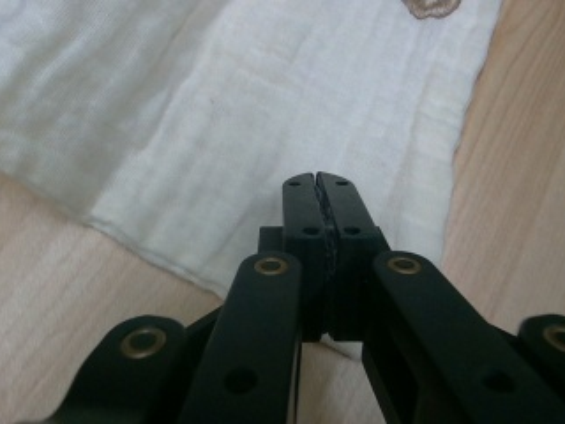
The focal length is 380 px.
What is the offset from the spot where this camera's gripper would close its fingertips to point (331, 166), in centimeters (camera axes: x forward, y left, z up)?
(0.8, -0.4, 1.6)

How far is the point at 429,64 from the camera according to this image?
13.4 centimetres

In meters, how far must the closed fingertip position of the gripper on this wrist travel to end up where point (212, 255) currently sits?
0.033

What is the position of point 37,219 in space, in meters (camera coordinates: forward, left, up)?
(0.105, 0.067, -0.002)

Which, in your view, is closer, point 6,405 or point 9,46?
point 6,405

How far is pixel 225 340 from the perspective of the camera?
0.057 meters

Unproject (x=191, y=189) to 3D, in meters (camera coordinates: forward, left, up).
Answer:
(0.112, 0.026, 0.006)

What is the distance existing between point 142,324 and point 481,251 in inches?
3.93

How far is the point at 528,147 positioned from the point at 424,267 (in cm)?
8.6

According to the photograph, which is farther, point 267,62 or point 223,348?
point 267,62

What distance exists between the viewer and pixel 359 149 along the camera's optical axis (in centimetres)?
12.2

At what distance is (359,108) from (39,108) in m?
0.098

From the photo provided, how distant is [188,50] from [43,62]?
0.044 m

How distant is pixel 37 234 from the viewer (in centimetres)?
10.4

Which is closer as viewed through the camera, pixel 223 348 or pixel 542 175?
pixel 223 348

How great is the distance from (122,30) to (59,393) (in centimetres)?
10.8

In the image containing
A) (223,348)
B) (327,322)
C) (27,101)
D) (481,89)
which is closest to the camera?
(223,348)

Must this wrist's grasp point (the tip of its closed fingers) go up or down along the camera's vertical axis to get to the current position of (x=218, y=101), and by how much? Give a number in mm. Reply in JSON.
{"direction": "up", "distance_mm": 37}

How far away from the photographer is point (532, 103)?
135 millimetres

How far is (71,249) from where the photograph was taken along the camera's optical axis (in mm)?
104

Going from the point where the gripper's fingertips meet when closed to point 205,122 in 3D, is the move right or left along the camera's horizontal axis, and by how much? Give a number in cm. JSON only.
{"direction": "left", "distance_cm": 3.5}

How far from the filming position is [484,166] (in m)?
0.125

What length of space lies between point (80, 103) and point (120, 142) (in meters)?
0.018

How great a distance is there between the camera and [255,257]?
78 mm

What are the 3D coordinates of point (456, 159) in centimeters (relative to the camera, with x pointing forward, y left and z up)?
(12.5, -5.7, 1.7)

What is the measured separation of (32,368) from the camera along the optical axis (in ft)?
0.311

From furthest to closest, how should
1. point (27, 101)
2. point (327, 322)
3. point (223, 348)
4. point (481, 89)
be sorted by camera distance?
point (481, 89) → point (27, 101) → point (327, 322) → point (223, 348)
